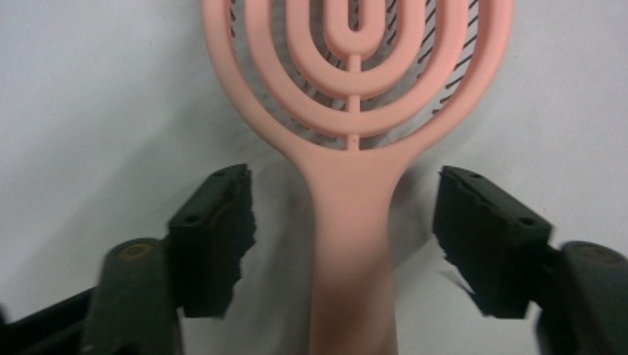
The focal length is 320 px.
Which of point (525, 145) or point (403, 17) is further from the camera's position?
point (525, 145)

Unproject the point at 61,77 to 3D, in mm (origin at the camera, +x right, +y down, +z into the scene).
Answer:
(-85, -34, 107)

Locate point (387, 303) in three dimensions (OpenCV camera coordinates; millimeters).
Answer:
(19, 33, 83)

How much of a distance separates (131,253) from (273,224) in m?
0.051

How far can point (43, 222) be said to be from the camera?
4.20 inches

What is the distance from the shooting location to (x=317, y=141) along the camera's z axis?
108 mm

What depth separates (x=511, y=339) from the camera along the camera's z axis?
0.110 m

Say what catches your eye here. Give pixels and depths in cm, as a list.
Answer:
- handle (348, 244): 8.4 cm

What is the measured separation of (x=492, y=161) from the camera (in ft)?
0.362

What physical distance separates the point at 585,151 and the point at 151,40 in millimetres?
154

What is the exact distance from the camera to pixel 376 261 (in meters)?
0.084

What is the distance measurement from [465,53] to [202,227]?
101mm

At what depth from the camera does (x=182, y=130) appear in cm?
10.8

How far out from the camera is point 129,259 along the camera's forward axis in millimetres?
61

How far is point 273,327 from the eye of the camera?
108 millimetres

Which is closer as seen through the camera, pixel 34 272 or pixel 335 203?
pixel 335 203

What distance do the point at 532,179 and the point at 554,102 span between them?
0.028m
